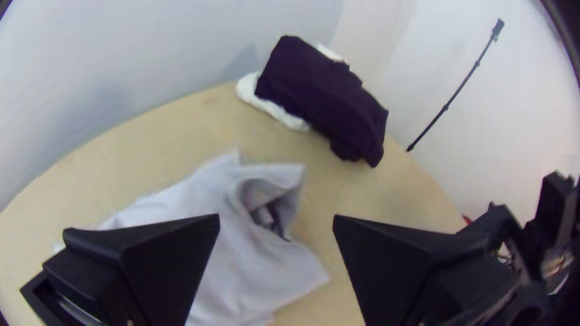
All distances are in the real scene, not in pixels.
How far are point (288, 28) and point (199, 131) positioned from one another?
474 millimetres

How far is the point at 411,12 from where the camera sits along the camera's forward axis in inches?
37.68

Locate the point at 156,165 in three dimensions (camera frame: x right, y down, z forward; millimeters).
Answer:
(-177, -2, 274)

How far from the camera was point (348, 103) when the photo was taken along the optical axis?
0.320 metres

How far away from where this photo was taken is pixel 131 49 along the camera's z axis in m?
0.303

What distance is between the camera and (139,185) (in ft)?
0.820

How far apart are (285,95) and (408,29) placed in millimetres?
1534

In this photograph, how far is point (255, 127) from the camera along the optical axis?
36.1 centimetres

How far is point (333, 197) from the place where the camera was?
0.311 meters

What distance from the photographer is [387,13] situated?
79.5cm

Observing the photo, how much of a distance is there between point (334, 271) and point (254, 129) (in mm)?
260

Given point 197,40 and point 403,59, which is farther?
point 403,59

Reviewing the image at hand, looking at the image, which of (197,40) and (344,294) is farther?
(197,40)

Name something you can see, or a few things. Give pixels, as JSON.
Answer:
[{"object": "shirt", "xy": [242, 265]}]

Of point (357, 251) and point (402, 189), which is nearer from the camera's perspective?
point (357, 251)

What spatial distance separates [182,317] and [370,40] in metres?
1.288

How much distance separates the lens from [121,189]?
0.238m

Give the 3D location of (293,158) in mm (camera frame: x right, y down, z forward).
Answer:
(30, -14, 339)
